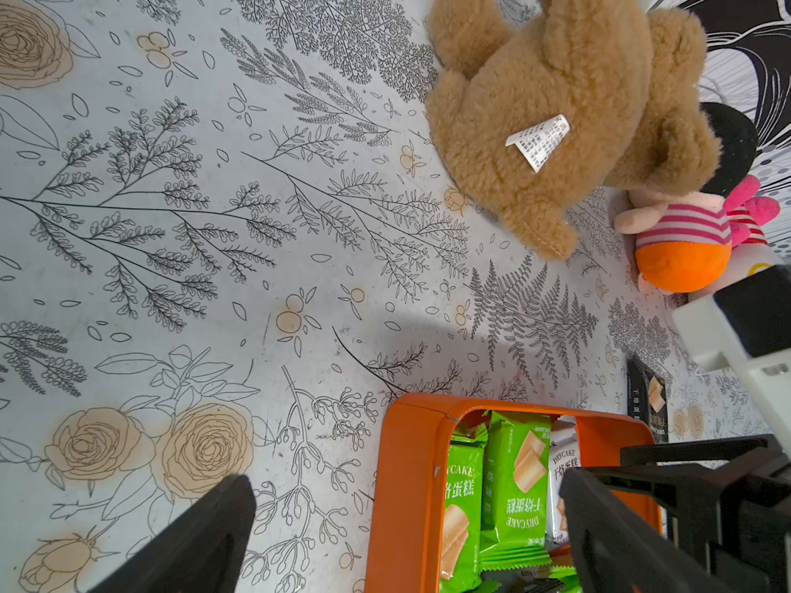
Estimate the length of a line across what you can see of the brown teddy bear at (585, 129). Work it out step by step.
Physical span ≈ 19.0 cm
Edges: (431, 129), (710, 129)
Span in pixels = 710 − 431 = 279 px
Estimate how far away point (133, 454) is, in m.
0.140
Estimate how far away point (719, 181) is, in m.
0.318
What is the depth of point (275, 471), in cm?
16.6
